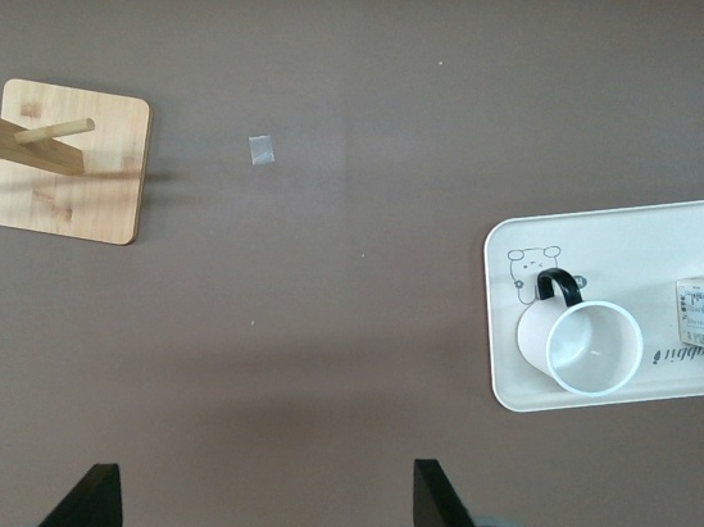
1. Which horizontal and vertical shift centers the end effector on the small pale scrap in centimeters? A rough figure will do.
The move is 3 cm left and 18 cm up.
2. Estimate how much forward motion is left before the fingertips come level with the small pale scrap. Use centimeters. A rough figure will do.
About 40 cm along the axis.
